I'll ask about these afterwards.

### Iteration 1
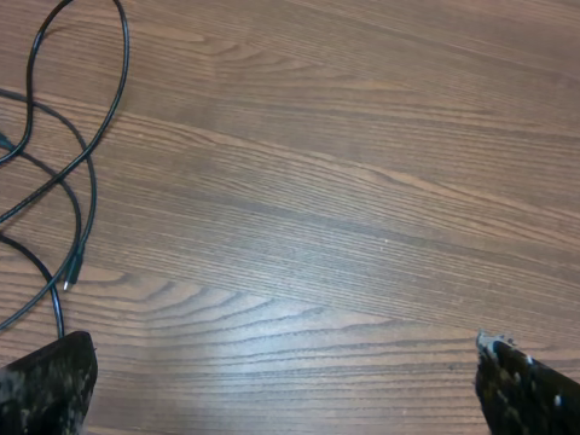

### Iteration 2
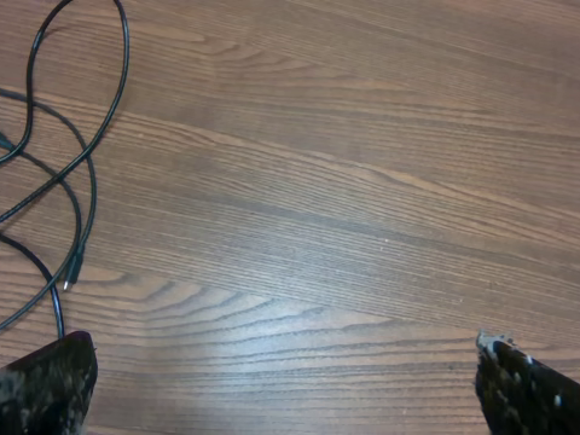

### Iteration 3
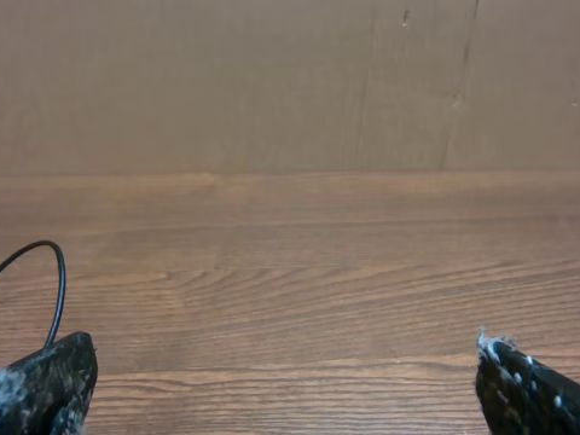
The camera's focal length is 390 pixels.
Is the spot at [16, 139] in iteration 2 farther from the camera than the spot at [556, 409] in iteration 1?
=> Yes
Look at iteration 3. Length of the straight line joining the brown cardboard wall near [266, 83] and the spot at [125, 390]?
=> About 435 millimeters
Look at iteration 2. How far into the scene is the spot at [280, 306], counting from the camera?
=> About 365 millimeters
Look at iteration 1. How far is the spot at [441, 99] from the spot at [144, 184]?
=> About 369 millimeters
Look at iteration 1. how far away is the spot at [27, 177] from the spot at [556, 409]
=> About 416 millimeters
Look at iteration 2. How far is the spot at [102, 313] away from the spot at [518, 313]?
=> About 411 millimeters
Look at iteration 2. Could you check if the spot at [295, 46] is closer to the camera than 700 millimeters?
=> Yes
